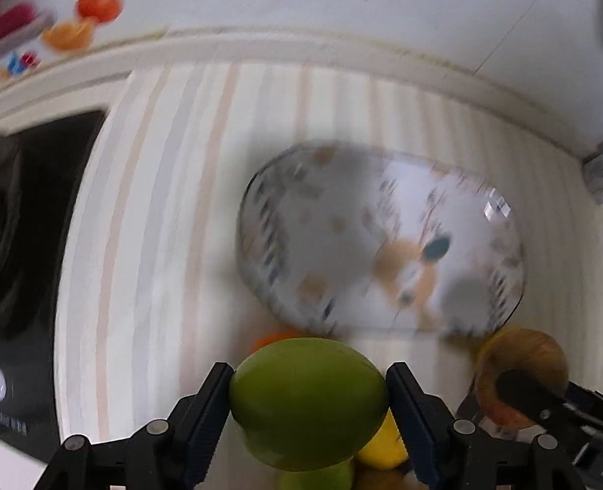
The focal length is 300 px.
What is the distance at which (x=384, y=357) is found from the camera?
0.840 feet

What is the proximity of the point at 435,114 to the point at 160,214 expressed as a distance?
0.344 m

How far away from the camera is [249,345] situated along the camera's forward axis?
247 millimetres

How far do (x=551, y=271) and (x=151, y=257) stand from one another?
0.481 metres

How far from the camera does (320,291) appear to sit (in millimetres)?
255

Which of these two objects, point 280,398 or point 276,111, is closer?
point 280,398

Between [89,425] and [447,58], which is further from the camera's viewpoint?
[447,58]

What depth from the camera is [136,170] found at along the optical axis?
27.7 centimetres

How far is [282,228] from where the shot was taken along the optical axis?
26.0 cm

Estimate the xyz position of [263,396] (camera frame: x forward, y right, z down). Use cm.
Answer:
(9.1, -1.3, 5.0)

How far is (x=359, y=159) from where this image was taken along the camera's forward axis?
0.279 meters

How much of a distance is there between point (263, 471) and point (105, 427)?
0.161 m

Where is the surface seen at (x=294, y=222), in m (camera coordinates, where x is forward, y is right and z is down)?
(0.268, -0.006, -0.020)

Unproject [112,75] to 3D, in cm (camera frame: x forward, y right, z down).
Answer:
(29.8, -24.7, -23.5)

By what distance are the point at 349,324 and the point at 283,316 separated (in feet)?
0.183

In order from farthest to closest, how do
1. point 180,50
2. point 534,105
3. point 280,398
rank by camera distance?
point 534,105
point 180,50
point 280,398

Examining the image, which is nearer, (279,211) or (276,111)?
(279,211)

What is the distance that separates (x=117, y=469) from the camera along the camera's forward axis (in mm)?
52

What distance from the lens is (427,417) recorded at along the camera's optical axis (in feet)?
0.238

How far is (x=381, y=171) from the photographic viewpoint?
0.282 metres

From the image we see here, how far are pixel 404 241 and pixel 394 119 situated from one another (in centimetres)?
15.5

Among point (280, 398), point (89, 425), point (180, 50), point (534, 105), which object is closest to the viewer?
point (280, 398)

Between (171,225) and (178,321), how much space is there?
89 millimetres
